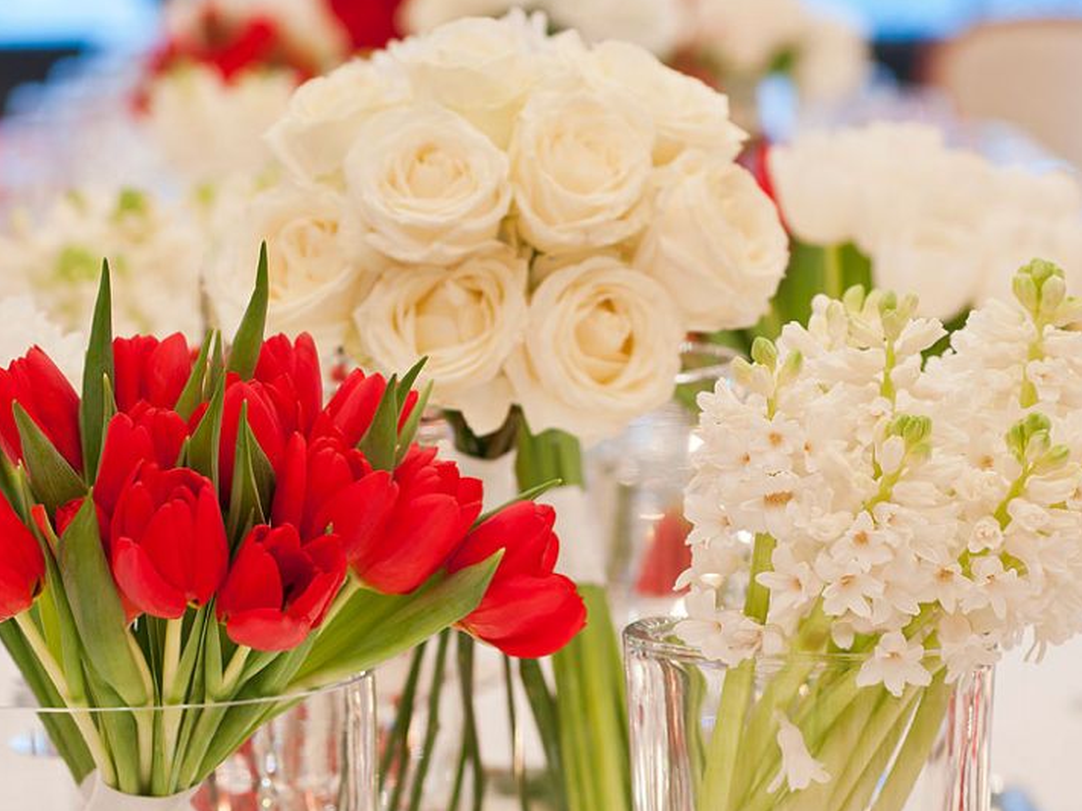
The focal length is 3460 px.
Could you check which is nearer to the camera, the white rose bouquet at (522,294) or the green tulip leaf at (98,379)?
The green tulip leaf.
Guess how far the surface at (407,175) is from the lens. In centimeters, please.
About 126cm.
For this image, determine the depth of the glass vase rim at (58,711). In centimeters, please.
About 107cm.
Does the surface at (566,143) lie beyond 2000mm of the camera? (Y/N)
N.
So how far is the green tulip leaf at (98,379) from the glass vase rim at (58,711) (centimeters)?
About 10cm.
